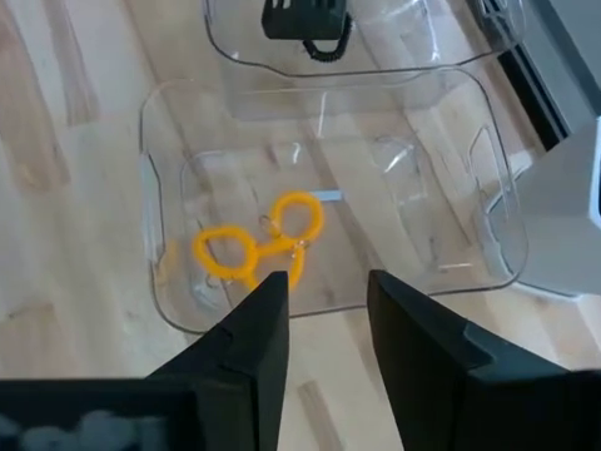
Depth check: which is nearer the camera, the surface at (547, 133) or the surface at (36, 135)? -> surface at (36, 135)
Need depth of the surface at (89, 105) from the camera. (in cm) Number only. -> 36.4
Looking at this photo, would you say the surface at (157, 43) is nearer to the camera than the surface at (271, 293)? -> Nope.
